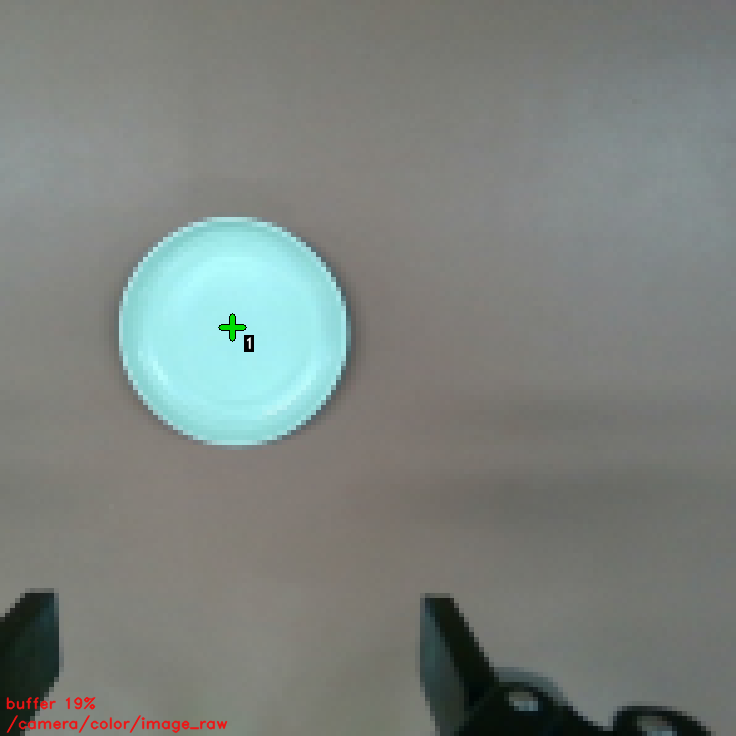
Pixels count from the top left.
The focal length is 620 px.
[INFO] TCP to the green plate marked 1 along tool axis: 0.40 metres
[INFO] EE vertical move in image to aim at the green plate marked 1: Up
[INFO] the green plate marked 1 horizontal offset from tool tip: 0.03 metres left
